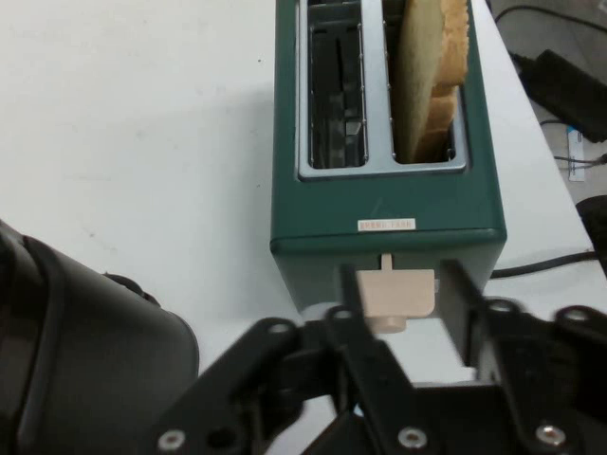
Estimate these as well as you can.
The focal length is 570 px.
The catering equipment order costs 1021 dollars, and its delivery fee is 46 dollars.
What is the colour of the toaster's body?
Dark green
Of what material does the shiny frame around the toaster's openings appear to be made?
The frame appears to be made of metal.
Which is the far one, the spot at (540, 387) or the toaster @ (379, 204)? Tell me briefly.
the toaster @ (379, 204)
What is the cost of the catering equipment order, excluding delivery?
The catering equipment order costs 1021 dollars.
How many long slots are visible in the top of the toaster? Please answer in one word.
Two
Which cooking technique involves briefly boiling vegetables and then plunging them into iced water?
Blanching
